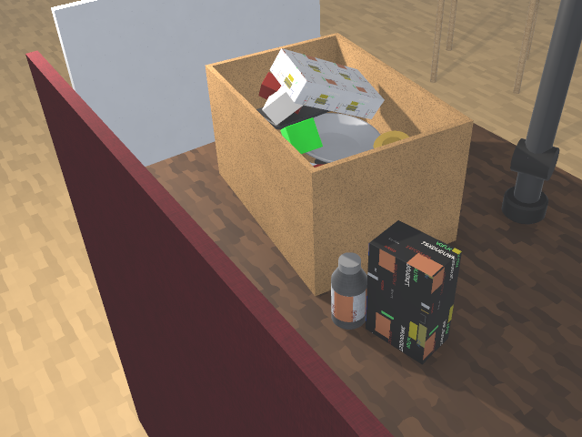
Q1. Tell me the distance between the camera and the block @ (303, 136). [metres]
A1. The block @ (303, 136) lies at roughly 0.935 m from the camera.

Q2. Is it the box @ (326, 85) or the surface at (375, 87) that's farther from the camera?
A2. Comparing how far the box @ (326, 85) and the surface at (375, 87) are from the camera, the farther is the surface at (375, 87).

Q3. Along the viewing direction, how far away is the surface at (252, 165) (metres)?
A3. The surface at (252, 165) appears at a camera distance of 1.037 m.

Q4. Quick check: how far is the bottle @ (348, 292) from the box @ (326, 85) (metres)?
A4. As the crow flies, the bottle @ (348, 292) to the box @ (326, 85) is 0.313 m.

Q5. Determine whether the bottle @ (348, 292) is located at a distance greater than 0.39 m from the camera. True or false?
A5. True

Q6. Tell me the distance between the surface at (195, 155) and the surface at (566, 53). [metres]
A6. From the surface at (195, 155) to the surface at (566, 53) it is 0.697 m.

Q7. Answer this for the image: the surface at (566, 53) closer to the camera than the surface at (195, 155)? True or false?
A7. True

